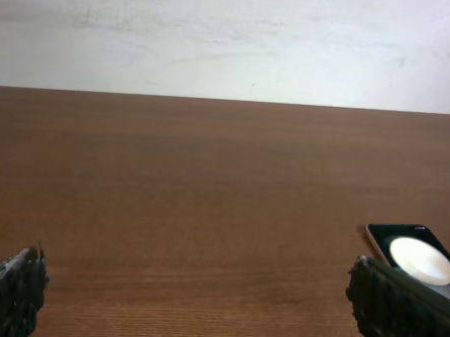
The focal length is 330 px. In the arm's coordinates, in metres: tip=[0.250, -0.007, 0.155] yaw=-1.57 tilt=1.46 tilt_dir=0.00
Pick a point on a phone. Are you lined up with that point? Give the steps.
Phone: pixel (409, 246)
Going straight down, the gripper lands: below the picture
Gap right in the picture ≈ 0.219 m
Gap up in the picture ≈ 0.169 m
Picture right, in the arm's axes = (cos(yaw), sin(yaw)) = (cos(-1.57), sin(-1.57)) = (0.001, -1.000)
Picture up, in the arm's axes = (-sin(yaw), cos(yaw)) = (1.000, 0.001)
Move = gap right × picture right + gap up × picture up = 0.219 × (0.001, -1.000) + 0.169 × (1.000, 0.001) = (0.169, -0.219) m
Target = tip + move = (0.250, -0.007) + (0.169, -0.219) = (0.419, -0.226) m
Length of the move = √(0.169² + (-0.219)²) = 0.277 m
Lined up (within 0.02 m)? 0.277 ≥ 0.02, so no
